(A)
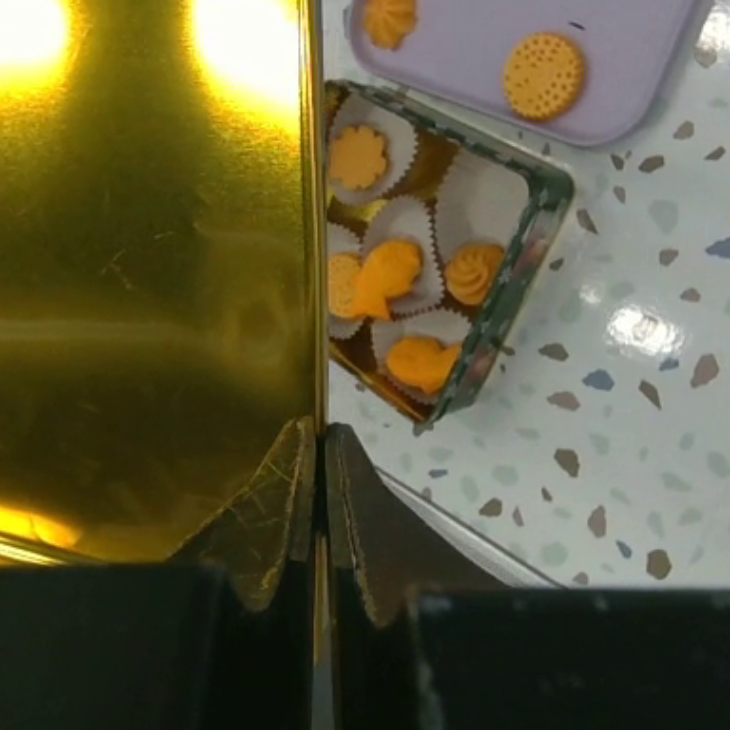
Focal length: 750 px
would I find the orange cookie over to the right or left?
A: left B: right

B

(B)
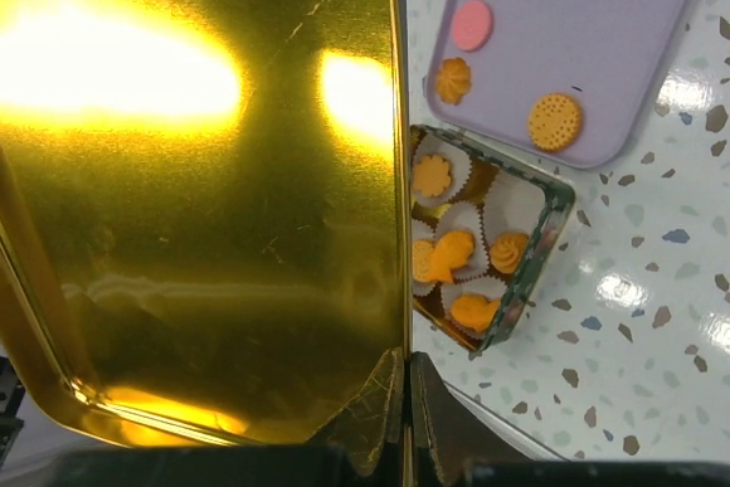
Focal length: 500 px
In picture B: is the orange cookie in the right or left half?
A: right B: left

A

